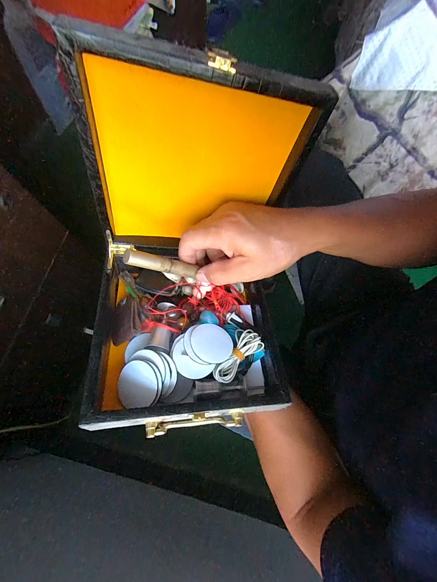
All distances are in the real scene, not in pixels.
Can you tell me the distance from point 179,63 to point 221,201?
0.442 feet

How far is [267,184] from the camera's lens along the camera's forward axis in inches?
10.49

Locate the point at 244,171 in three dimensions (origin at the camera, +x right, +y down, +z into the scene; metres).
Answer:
(0.028, -0.125, 0.253)

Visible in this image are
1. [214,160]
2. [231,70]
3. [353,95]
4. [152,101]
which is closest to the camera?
[231,70]

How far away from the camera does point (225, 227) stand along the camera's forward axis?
0.225 metres

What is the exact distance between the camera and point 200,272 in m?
0.265

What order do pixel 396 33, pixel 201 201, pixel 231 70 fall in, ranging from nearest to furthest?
pixel 231 70 < pixel 201 201 < pixel 396 33

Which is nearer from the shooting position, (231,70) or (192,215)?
(231,70)

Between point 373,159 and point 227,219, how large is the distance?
501 mm

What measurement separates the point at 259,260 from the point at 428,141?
1.719ft

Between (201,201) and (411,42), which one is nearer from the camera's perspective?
(201,201)

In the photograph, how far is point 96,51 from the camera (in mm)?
151

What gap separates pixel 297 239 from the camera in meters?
0.228

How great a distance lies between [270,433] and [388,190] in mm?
612

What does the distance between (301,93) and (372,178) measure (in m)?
0.493

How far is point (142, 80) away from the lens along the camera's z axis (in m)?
0.180

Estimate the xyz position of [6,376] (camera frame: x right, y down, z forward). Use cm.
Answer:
(-36.2, 14.6, 41.1)

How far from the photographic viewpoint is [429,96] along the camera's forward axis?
1.421ft

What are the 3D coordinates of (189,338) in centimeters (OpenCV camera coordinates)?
(-3.2, 5.3, 26.7)

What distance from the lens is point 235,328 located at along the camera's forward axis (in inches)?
11.84

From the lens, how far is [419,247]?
0.923 ft

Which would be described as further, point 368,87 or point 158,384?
point 368,87

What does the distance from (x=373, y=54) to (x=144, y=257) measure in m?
0.570
